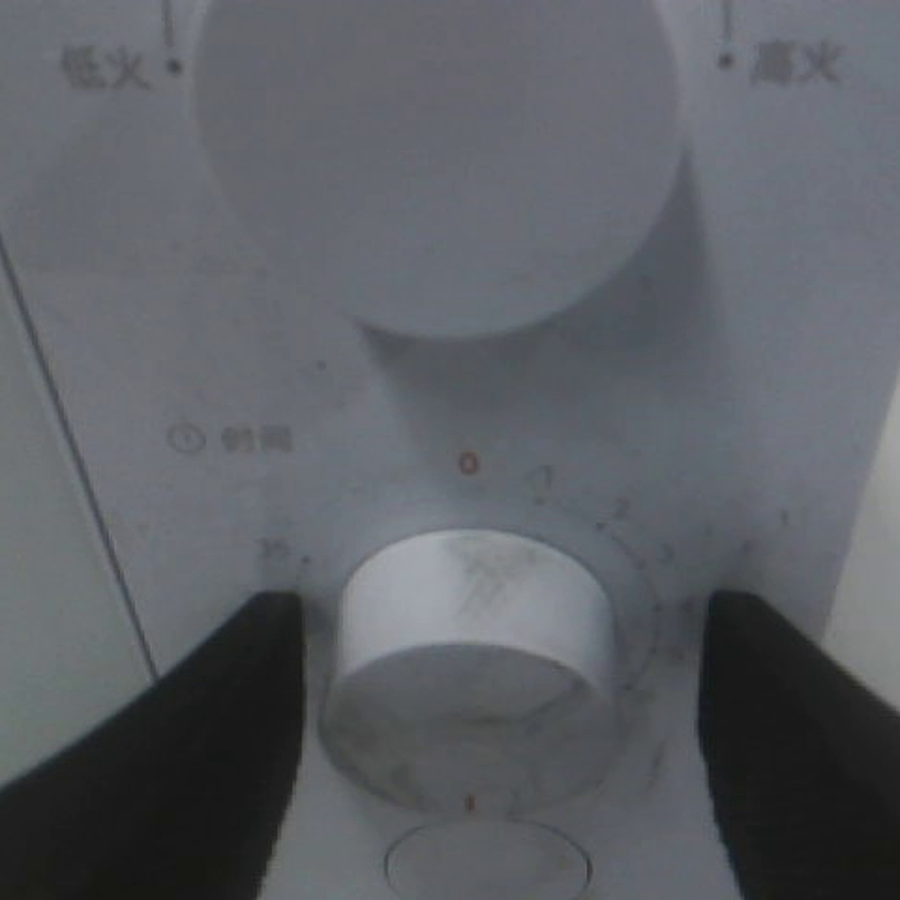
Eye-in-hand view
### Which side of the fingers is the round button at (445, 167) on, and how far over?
0.006 m left

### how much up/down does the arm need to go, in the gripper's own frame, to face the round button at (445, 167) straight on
0.064 m up

